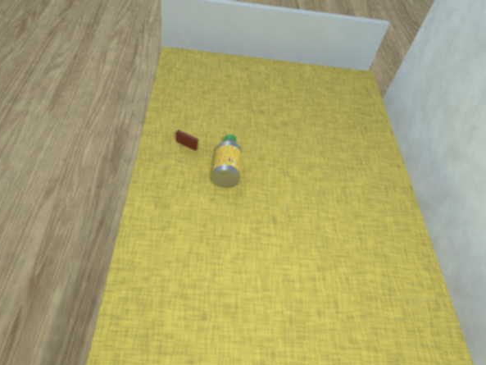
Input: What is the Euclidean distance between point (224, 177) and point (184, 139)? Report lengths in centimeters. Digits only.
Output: 14.6
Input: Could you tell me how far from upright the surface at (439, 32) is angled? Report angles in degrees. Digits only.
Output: 0
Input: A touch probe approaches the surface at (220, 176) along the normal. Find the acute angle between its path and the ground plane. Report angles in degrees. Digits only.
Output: 0
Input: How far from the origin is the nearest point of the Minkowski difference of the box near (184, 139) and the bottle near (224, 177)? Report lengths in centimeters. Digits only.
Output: 4.6
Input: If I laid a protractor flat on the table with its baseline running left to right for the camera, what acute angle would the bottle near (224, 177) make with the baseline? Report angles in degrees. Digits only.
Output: 87
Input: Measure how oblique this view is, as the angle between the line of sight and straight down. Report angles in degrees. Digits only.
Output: 41
